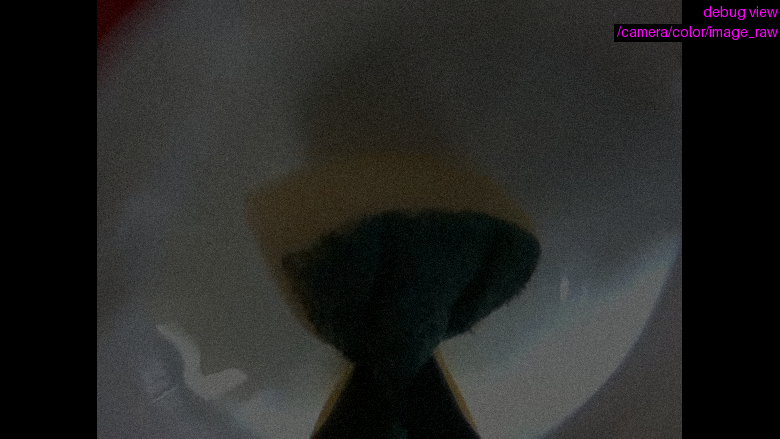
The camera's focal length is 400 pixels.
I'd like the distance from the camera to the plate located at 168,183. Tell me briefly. I'd estimate 89 millimeters.
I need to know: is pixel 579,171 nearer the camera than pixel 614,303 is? yes
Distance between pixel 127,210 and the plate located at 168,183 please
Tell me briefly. Straight line: 11 millimeters.
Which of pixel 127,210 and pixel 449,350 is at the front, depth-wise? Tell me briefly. Going with pixel 127,210.
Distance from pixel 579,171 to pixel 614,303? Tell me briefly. I'd say 50 millimeters.
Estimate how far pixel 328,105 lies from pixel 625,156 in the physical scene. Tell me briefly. Approximately 80 millimeters.
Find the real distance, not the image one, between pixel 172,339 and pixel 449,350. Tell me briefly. About 78 millimeters apart.
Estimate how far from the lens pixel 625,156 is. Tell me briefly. About 105 millimeters.
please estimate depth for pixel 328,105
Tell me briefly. Around 88 millimeters.
